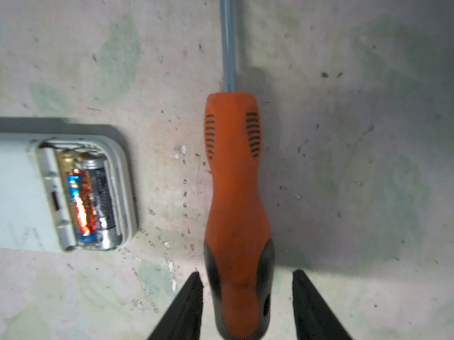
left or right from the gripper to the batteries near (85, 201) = left
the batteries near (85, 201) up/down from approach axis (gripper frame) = up 2.9 cm
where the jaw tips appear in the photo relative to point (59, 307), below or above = above
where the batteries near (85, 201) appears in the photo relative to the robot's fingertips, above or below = above
